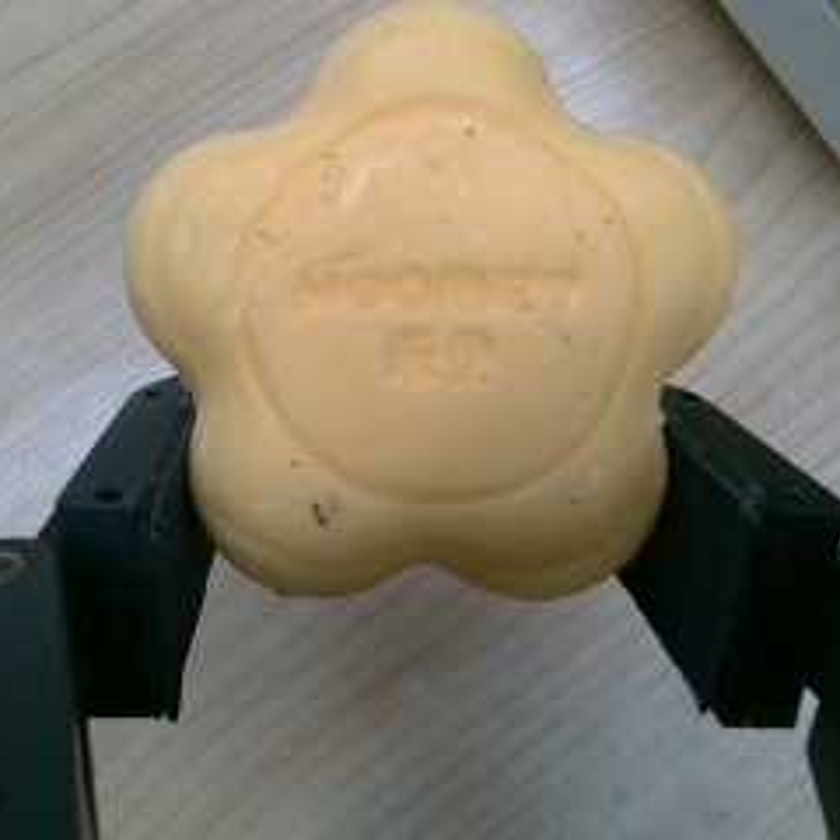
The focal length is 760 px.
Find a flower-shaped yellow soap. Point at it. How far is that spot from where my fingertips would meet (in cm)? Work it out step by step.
Where the fingertips would meet: at (400, 433), depth ≈ 11.2 cm
Flower-shaped yellow soap: at (432, 267), depth ≈ 6.2 cm
Ahead = object depth − fingertip depth = 6.2 − 11.2 = -5.0 cm
Right of the fingertips ≈ -0.2 cm
Down from the fingertips ≈ -1.4 cm
Straight-line distance = √(ahead² + right² + down²) = √((-5.0)² + (-0.2)² + (-1.4)²) = 5.2 cm
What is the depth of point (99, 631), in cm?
7.1
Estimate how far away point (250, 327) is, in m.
0.06
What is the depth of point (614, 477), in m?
0.07
